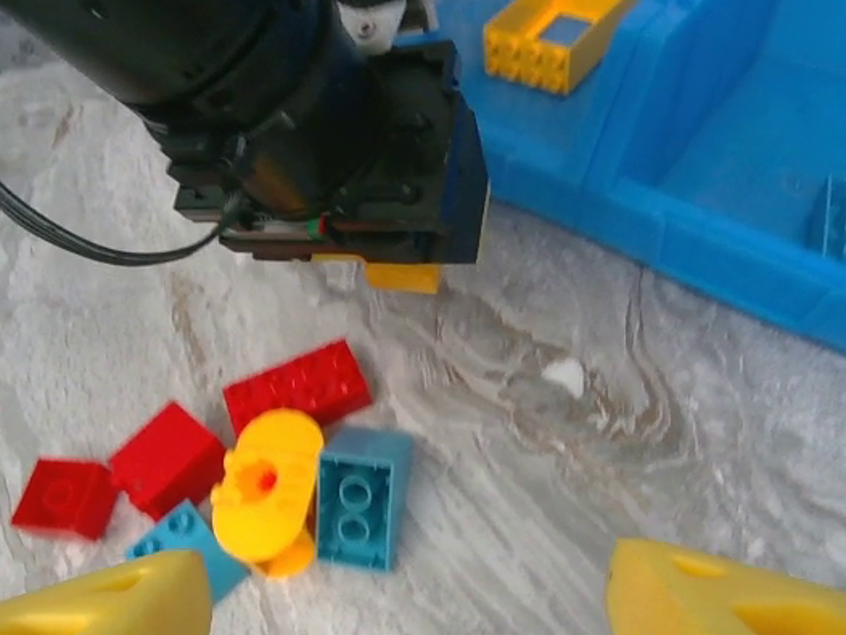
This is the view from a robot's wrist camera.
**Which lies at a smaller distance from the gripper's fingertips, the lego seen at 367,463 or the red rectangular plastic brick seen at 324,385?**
lego

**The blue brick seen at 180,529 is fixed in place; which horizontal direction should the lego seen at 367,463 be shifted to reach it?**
left

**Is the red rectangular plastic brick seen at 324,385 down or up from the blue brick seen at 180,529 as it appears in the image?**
up

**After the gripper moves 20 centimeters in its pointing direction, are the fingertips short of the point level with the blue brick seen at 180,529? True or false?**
False.

